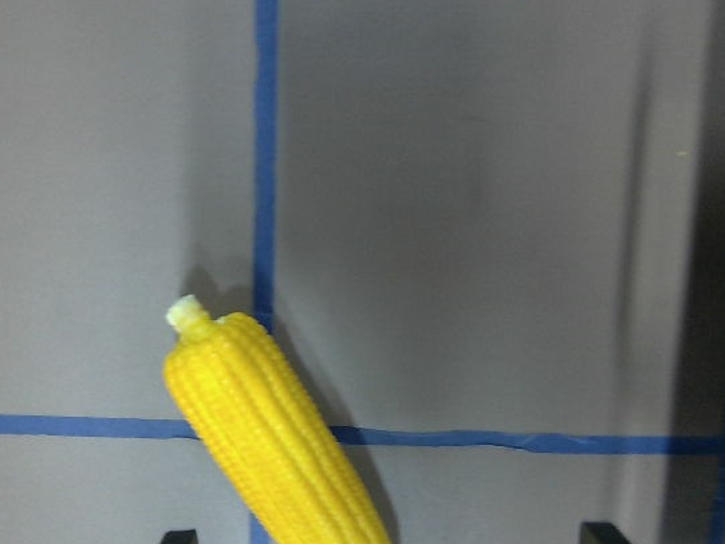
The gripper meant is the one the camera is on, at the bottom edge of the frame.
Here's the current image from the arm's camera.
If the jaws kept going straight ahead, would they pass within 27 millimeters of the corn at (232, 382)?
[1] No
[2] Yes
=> 1
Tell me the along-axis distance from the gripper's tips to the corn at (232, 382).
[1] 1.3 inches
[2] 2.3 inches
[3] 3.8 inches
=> 3
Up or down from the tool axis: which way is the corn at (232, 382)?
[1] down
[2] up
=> 2
